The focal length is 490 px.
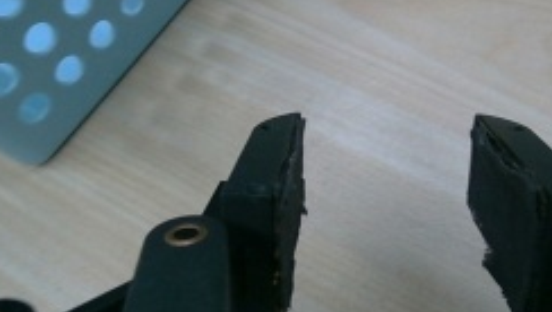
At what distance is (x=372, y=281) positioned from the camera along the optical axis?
13.5cm

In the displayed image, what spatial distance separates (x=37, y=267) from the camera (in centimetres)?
15.7

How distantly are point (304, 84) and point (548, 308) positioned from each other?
0.111 m

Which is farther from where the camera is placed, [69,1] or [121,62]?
[121,62]

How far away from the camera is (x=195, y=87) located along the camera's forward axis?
0.174 meters

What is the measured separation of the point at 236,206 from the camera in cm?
7.5

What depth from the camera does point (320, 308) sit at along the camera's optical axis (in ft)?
0.444

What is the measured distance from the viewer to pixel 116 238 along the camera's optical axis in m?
0.156

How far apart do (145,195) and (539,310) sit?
0.119 metres

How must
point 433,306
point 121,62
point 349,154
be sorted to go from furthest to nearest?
point 121,62 → point 349,154 → point 433,306

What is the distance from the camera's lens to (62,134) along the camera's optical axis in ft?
0.548

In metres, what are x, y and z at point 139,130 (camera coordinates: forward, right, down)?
(0.171, -0.045, -0.009)

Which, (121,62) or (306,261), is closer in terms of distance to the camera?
(306,261)

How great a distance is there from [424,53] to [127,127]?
0.340ft

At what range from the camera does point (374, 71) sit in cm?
16.4

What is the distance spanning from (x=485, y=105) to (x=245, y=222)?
108 mm

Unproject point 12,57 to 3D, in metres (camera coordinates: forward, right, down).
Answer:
(0.139, -0.069, -0.026)

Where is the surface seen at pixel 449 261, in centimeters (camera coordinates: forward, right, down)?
(13.3, 4.8, 2.9)

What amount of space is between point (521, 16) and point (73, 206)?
0.163m

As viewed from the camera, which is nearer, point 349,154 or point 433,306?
point 433,306

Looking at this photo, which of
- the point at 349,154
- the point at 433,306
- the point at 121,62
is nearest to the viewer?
the point at 433,306

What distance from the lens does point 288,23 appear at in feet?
0.588

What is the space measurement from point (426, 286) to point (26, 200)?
0.125 m
